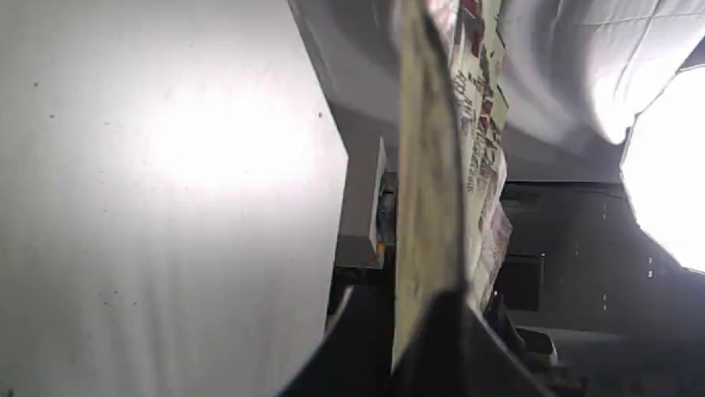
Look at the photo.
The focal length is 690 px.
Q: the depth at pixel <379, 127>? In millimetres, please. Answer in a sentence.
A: The distance from the camera to pixel <379, 127> is 2966 millimetres.
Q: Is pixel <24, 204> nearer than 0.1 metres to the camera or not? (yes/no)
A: No.
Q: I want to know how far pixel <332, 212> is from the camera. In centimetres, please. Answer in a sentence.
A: The distance from the camera to pixel <332, 212> is 82.8 centimetres.
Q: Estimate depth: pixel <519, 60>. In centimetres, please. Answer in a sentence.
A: Looking through the camera, pixel <519, 60> is about 232.0 centimetres away.
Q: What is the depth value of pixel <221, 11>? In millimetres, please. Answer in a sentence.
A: The depth of pixel <221, 11> is 426 millimetres.
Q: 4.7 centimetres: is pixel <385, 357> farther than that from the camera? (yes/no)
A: Yes.
